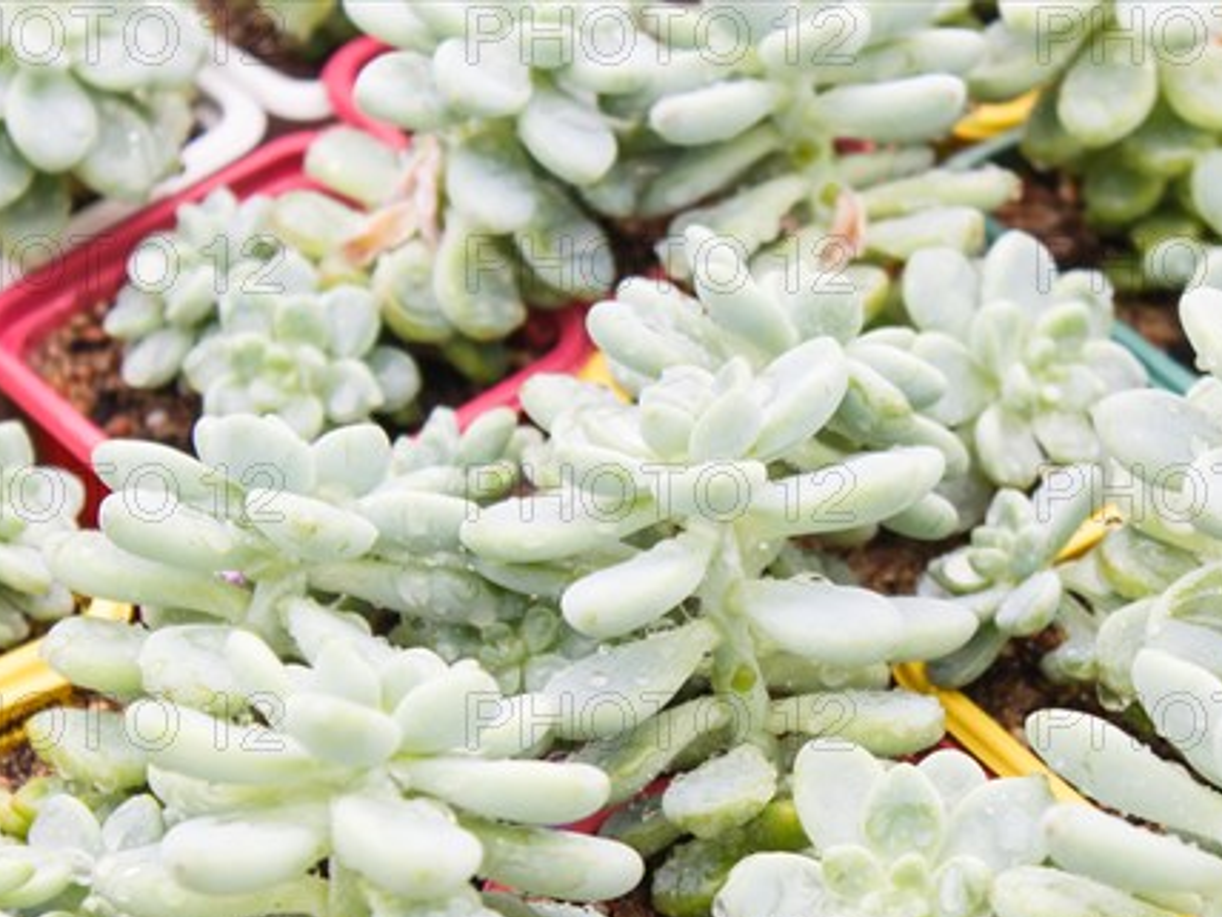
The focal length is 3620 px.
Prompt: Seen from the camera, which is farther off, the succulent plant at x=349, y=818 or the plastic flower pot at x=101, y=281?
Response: The plastic flower pot.

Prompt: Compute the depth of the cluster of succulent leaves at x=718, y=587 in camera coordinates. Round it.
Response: ~0.39 m.

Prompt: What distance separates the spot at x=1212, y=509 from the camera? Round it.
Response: ~0.38 m.

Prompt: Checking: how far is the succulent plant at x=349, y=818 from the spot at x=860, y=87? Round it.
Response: ~0.14 m.

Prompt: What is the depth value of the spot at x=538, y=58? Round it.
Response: ~0.43 m.

